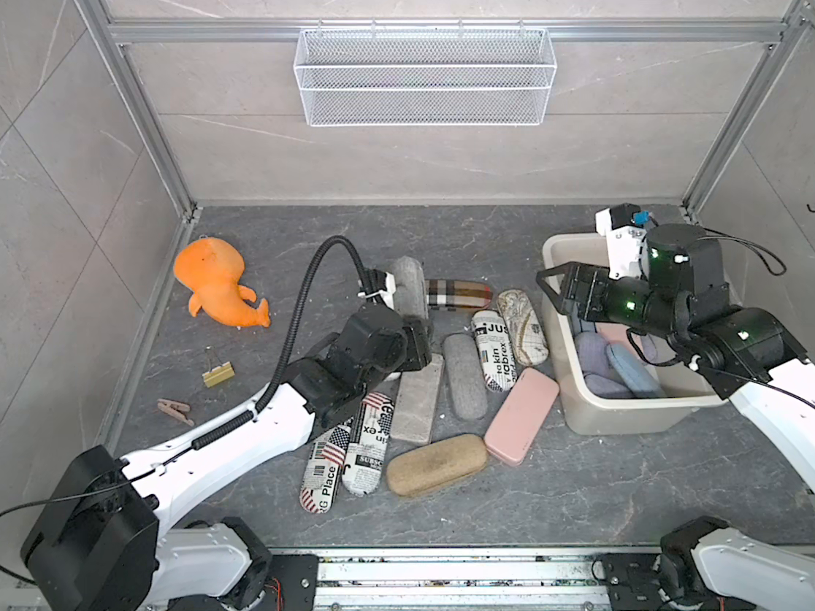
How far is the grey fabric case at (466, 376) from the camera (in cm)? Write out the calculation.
Edges: (458, 332), (473, 420)
True size ~ 15.8 cm
Apparent size = sqrt((473 - 458)**2 + (420 - 332)**2) = 89 px
Focal length ~ 530 px
Depth = focal length * true size / apparent size = 530 * 15.8 / 89 = 94.1 cm
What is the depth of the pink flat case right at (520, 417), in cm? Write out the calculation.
Edges: (497, 462), (542, 372)
True size ~ 17.4 cm
Apparent size = sqrt((542 - 497)**2 + (462 - 372)**2) = 101 px
Depth = focal length * true size / apparent size = 530 * 17.4 / 101 = 91.3 cm
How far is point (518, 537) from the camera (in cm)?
79.3
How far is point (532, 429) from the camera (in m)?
0.87
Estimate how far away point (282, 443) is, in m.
0.54
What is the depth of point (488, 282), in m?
1.10
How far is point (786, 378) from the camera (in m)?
0.47
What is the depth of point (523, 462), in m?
0.85
